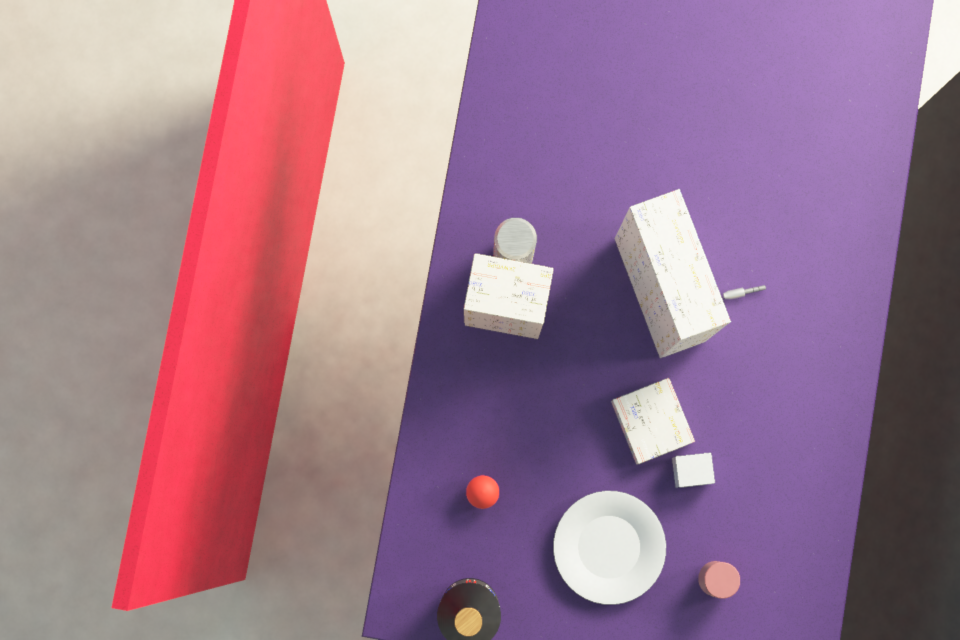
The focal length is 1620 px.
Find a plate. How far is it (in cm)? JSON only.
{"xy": [609, 547], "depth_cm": 209.8}
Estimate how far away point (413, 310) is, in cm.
304.6
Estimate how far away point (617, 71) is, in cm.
218.0
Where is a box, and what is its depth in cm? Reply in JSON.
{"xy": [507, 296], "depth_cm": 197.6}
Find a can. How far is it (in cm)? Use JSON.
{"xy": [515, 241], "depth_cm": 201.5}
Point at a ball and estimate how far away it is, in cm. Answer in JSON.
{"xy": [482, 492], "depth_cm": 206.8}
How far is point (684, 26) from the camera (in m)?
2.187
